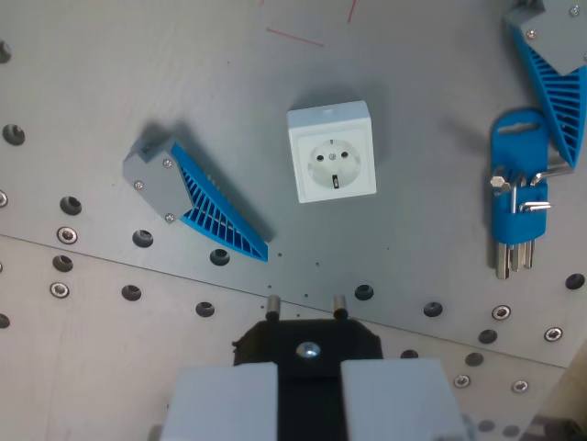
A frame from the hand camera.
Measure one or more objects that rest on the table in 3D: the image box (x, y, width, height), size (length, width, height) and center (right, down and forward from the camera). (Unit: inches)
1. white power socket: [287, 101, 89, 102]; [2.4, 2.3, 2.0]; [1.2, -2.2, 17.2] in
2. blue ribbed plastic finger: [172, 143, 96, 119]; [4.6, 1.4, 1.3]; [-2.6, -0.4, 18.4] in

